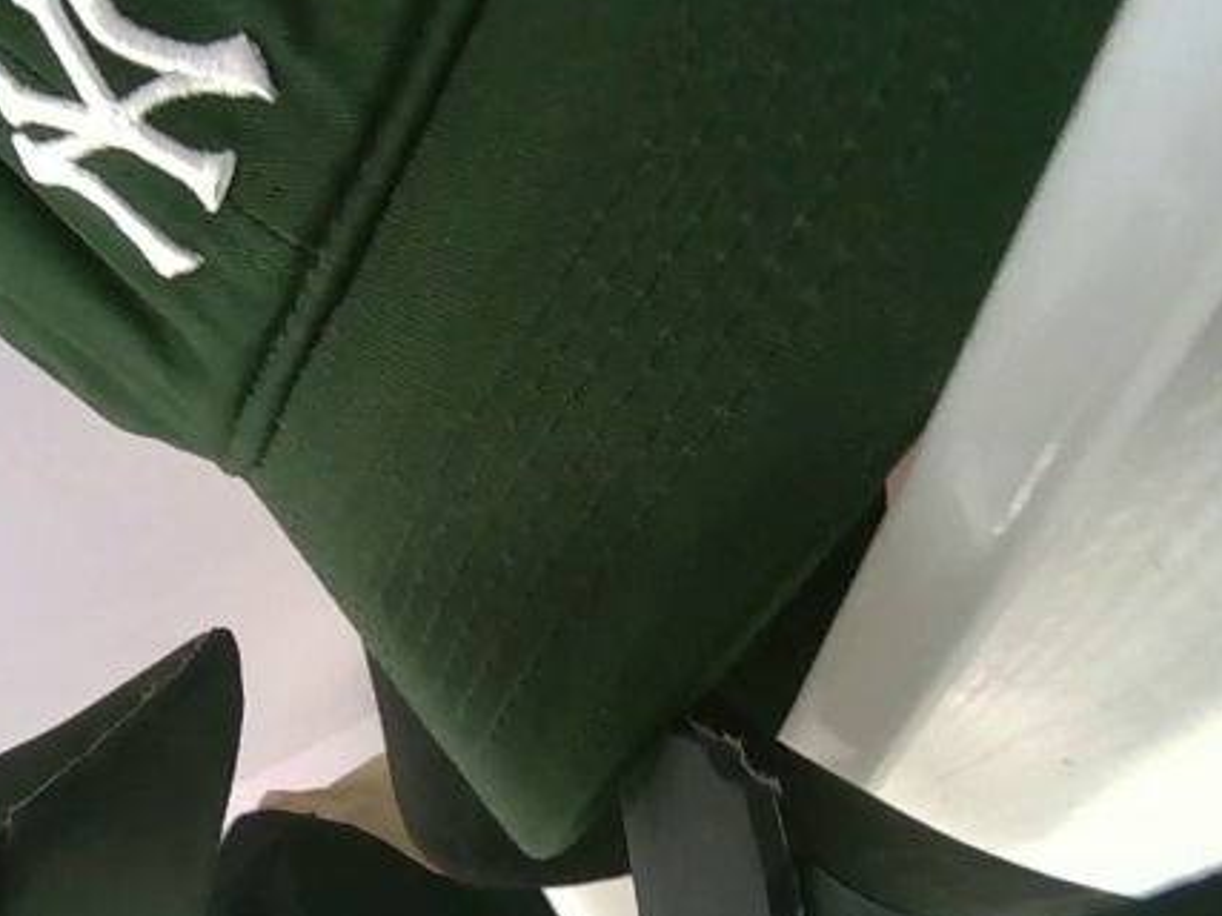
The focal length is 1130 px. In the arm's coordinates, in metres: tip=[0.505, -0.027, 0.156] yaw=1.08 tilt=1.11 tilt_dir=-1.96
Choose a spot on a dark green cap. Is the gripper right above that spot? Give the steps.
Dark green cap: at (539, 201)
Going straight down, the gripper lands at: (425, 665)
Offset right in the picture ≈ -0.020 m, after correcting for the viewing angle (in raw pixels, the point is right of the landing spot)
Offset up in the picture ≈ 0.054 m
Picture right, in the arm's axes = (cos(yaw), sin(yaw)) = (cos(1.08), sin(1.08)) = (0.471, 0.882)
Picture up, in the arm's axes = (-sin(yaw), cos(yaw)) = (-0.882, 0.471)
Move = offset right · picture right + offset up · picture up = -0.020 · (0.471, 0.882) + 0.054 · (-0.882, 0.471) = (-0.057, 0.008) m
Goal = tip + move = (0.505, -0.027) + (-0.057, 0.008) = (0.448, -0.019) m
Distance to move = √((-0.057)² + 0.008²) = 0.058 m
Lined up (within 0.02 m)? 0.058 ≥ 0.02, so no
